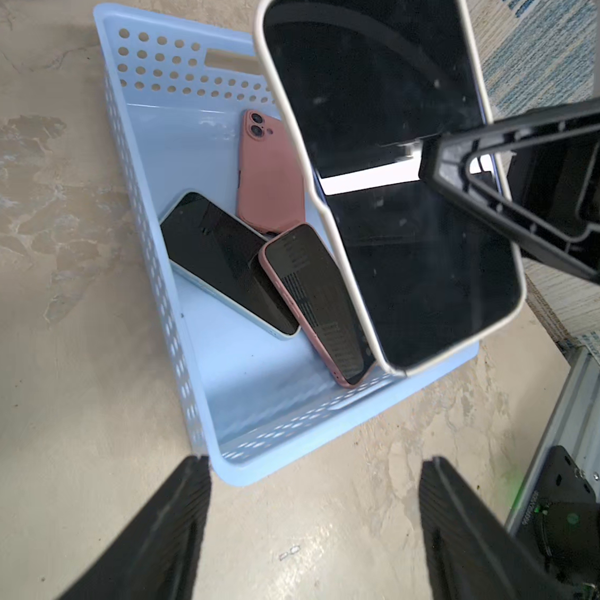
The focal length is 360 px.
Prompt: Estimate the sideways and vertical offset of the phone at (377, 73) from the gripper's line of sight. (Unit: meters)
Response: right: 0.019, up: 0.090

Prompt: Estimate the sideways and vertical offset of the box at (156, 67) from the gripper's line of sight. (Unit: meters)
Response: left: 0.140, up: 0.097

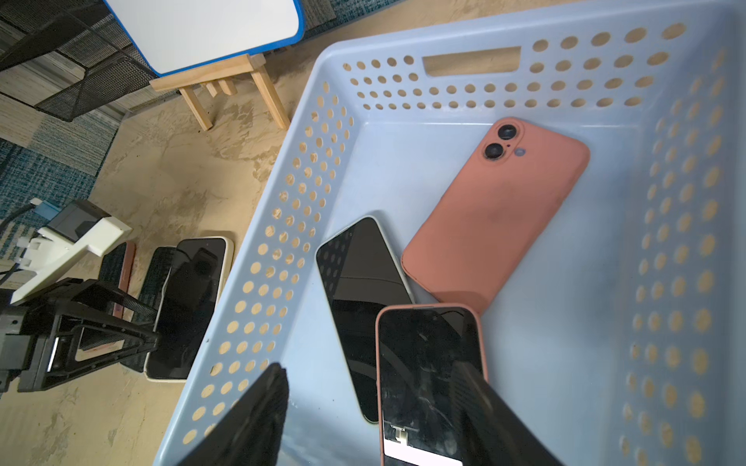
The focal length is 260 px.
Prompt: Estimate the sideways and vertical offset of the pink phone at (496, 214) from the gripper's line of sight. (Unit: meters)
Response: right: 0.098, up: 0.008

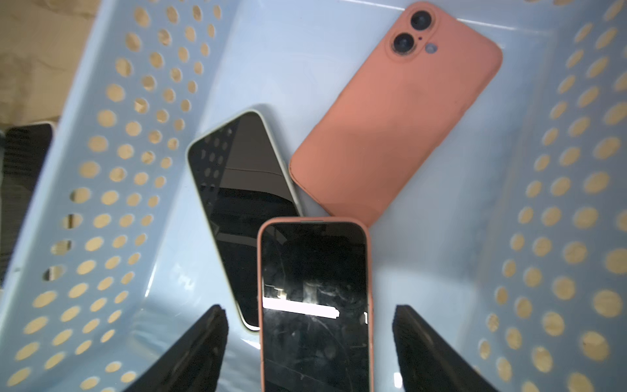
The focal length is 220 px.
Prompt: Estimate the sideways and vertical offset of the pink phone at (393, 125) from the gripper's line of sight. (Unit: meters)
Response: right: 0.057, up: 0.059

